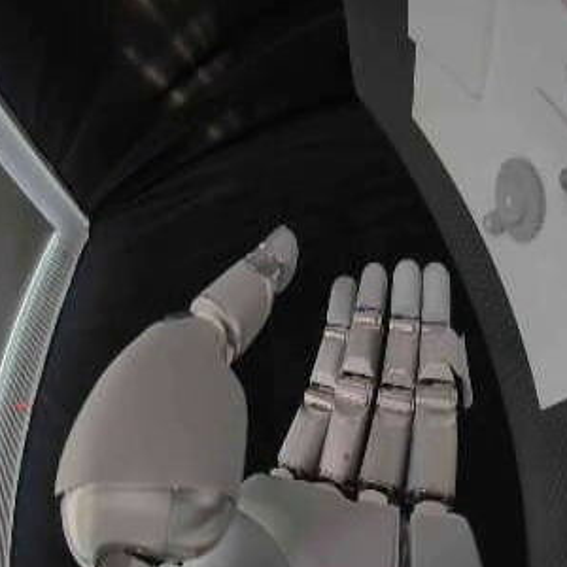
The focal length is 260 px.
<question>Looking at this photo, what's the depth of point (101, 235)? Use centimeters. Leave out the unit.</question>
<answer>136.8</answer>
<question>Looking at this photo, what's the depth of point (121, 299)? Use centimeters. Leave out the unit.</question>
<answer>108.6</answer>
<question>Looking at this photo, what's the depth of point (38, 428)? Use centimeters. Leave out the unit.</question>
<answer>89.7</answer>
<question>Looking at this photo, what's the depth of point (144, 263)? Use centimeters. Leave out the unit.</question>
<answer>112.9</answer>
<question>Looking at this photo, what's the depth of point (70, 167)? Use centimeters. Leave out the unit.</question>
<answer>117.6</answer>
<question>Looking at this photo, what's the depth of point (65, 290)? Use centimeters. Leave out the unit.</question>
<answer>125.9</answer>
